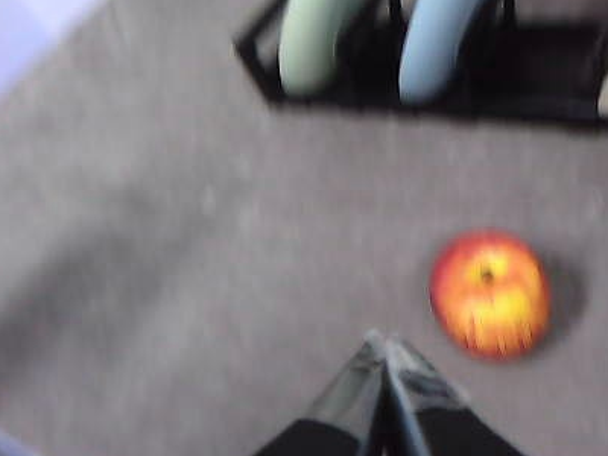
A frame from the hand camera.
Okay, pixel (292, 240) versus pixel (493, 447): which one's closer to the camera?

pixel (493, 447)

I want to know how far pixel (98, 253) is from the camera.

63.9cm

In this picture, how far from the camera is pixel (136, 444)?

48.9cm

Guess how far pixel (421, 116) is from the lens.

57.8cm

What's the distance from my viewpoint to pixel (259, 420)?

45.9cm

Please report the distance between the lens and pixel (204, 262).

57.6cm

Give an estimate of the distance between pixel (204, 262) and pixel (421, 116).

22.0cm

